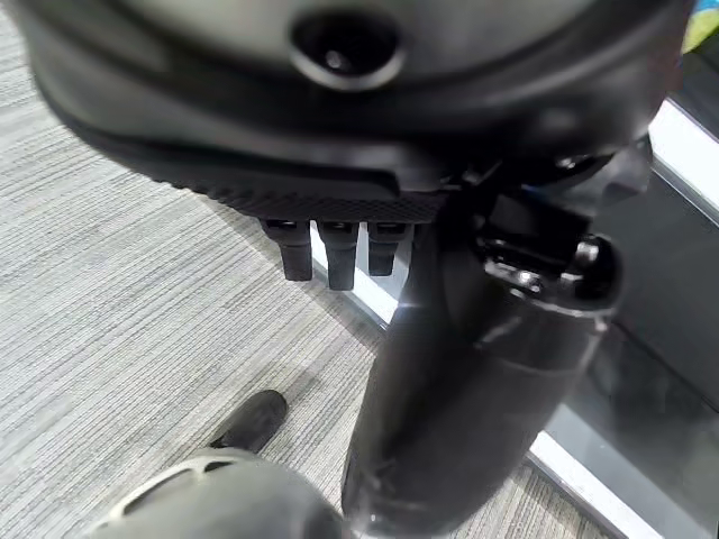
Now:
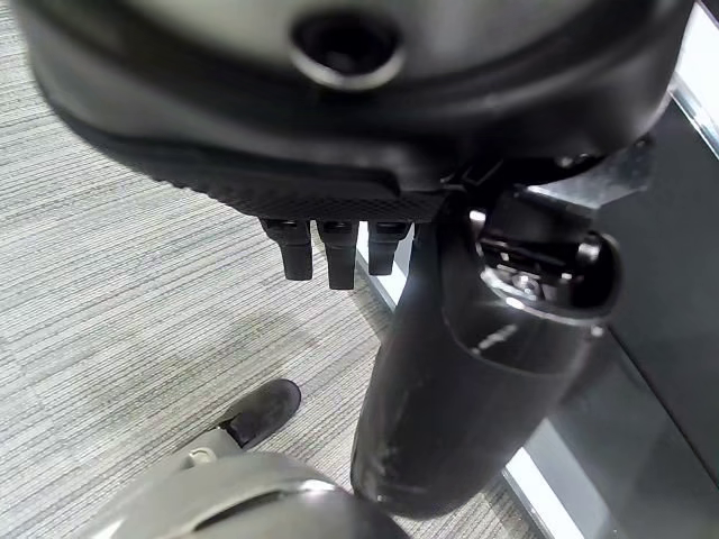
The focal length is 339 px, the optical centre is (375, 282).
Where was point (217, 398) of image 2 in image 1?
[203, 422]
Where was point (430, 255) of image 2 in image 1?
on the gripper
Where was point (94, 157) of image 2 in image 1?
[36, 227]
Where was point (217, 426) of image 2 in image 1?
[207, 448]
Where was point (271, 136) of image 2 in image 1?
on the gripper
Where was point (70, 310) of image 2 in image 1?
[40, 373]
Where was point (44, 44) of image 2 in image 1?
on the gripper
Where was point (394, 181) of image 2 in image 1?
on the gripper
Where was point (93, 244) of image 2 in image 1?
[51, 306]
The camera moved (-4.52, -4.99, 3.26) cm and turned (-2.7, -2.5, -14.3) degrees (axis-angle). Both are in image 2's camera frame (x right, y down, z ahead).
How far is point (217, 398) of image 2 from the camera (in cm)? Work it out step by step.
Match in image 1: (203, 422)
Lens distortion: small
With the camera's turn undone = (203, 422) rotated by (2.7, 2.5, 14.3) degrees = (197, 358)
Parallax in y = 358 - 398 = -40 px
Pixels from centre = 358 - 282 = 76 px
Depth = (focal length × move down - pixels from centre × move ahead) / parallax = (339 × (-4.99) - 76 × 3.26) / (-40) = (-1691.61 - 247.76) / (-40) = -1939.37 / (-40) = 48.5 cm
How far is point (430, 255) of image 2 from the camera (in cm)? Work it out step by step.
Match in image 1: it moves with the camera, so can't triangulate
Estimated depth ≈ 7.0 cm
